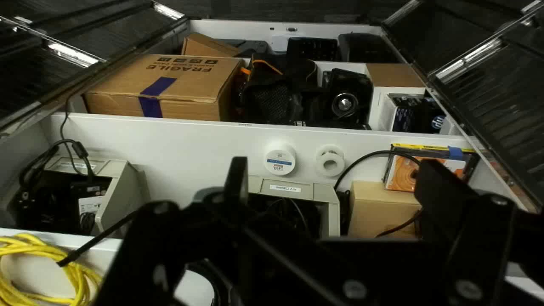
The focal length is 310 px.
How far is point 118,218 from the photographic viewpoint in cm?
62.3

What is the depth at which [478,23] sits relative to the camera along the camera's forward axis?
78.6 centimetres

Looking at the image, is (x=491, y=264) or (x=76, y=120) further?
(x=76, y=120)

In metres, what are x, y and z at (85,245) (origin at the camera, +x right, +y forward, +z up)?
(-0.220, 0.365, -0.107)

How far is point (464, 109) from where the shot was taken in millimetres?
609

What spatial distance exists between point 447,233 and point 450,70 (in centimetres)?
71.5

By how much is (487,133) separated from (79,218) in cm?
75.4

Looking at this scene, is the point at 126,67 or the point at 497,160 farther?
the point at 126,67

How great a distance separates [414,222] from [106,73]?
82.0 cm

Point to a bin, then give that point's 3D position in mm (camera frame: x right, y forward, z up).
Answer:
(293, 188), at (40, 611, -67)

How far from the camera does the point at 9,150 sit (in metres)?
0.602

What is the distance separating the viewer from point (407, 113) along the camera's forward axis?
705 millimetres

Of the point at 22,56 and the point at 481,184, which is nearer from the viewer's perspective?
the point at 481,184

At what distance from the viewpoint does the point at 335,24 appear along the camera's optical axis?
1.357 m

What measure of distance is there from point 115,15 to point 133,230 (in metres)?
1.228

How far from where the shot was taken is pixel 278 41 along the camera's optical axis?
138.0 cm

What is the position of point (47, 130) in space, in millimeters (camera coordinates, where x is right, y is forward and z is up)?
(-489, 677, 52)

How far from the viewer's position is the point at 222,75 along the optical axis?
0.842 metres
